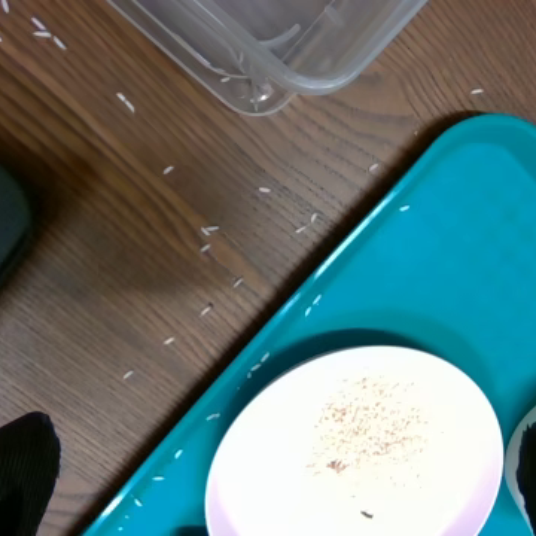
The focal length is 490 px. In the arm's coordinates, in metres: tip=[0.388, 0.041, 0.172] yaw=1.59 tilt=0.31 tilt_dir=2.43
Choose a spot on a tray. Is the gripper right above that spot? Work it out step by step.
Tray: pixel (489, 273)
Where the gripper would land: (219, 260)
Error right in the image ≈ 0.164 m
Error up in the image ≈ -0.013 m
Image right, in the arm's axes = (cos(yaw), sin(yaw)) = (cos(1.59), sin(1.59)) = (-0.019, 1.000)
Image up, in the arm's axes = (-sin(yaw), cos(yaw)) = (-1.000, -0.019)
Move = error right * image right + error up * image up = 0.164 * (-0.019, 1.000) + (-0.013) * (-1.000, -0.019) = (0.010, 0.164) m
Target = tip + move = (0.388, 0.041) + (0.010, 0.164) = (0.398, 0.205) m
Distance to move = sqrt(0.010^2 + 0.164^2) = 0.164 m
Lined up (within 0.02 m)? 0.164 >= 0.02, so no
